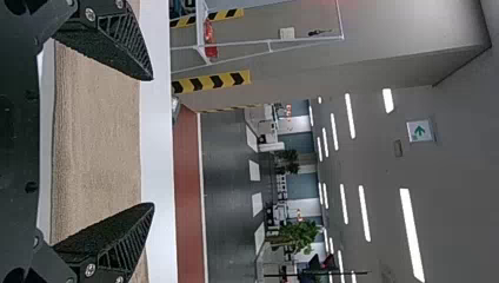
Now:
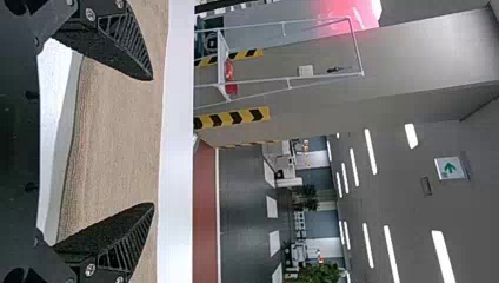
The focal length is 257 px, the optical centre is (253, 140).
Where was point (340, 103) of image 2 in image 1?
[320, 67]
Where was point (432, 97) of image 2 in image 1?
[408, 62]
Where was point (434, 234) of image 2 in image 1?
[402, 191]
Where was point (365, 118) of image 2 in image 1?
[344, 83]
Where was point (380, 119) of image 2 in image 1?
[359, 84]
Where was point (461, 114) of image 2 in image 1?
[435, 80]
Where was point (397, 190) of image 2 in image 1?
[372, 153]
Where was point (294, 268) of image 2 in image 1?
[276, 226]
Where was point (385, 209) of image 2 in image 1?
[360, 171]
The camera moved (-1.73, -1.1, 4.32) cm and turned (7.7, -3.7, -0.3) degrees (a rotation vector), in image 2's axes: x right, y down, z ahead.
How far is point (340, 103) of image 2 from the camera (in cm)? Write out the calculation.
In image 1: (320, 67)
Lens distortion: small
With the camera's turn undone = (320, 67) rotated by (-7.7, 3.7, 0.3) degrees = (336, 103)
Parallax in x = 336 - 340 = -4 px, too small to triangulate
Depth: about 212.3 cm
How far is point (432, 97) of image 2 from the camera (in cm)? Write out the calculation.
In image 1: (408, 62)
Lens distortion: small
With the camera's turn undone = (408, 62) rotated by (-7.7, 3.7, 0.3) degrees = (427, 97)
Parallax in x = 427 - 432 = -5 px, too small to triangulate
Depth: about 210.4 cm
